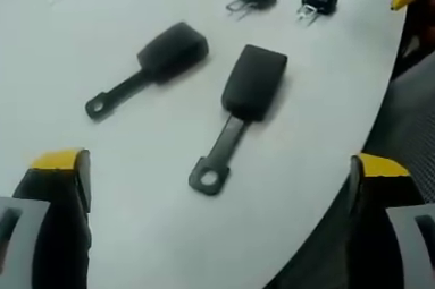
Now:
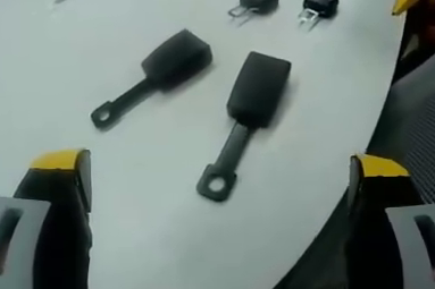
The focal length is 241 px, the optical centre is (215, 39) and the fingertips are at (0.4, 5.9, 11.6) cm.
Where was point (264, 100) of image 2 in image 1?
[259, 93]
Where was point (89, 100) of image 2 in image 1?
[84, 91]
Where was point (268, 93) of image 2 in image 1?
[264, 87]
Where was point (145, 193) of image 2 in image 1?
[138, 185]
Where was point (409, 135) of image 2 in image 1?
[408, 133]
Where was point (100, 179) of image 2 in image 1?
[97, 176]
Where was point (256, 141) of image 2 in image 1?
[250, 134]
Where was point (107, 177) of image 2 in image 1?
[103, 170]
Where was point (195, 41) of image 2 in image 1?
[192, 33]
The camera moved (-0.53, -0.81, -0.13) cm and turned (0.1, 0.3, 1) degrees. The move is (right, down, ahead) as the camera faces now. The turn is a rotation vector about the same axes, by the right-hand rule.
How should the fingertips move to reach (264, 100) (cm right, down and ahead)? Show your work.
In image 1: (259, 93)
Lens distortion: small
Corrected for the turn = (259, 93) rotated by (-0.1, -0.3, -1) degrees = (259, 93)
Parallax in y = 93 - 100 = -7 px, too small to triangulate
Depth by eye ≈ 22.0 cm
Right of the camera ≈ 4.6 cm
Down from the camera ≈ 5.8 cm
Offset = (right, down, depth) - fingertips = (4.6, 5.8, 22.0) - (0.4, 5.9, 11.6) = (4.2, -0.1, 10.4) cm
Between the fingers? no
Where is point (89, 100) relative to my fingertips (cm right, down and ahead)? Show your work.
In image 1: (84, 91)
Lens distortion: too large to triangulate
Depth by eye ≈ 25.4 cm
Right of the camera ≈ -15.1 cm
Down from the camera ≈ 7.3 cm
Offset = (right, down, depth) - fingertips = (-15.1, 7.3, 25.4) - (0.4, 5.9, 11.6) = (-15.5, 1.4, 13.8) cm
Between the fingers? no
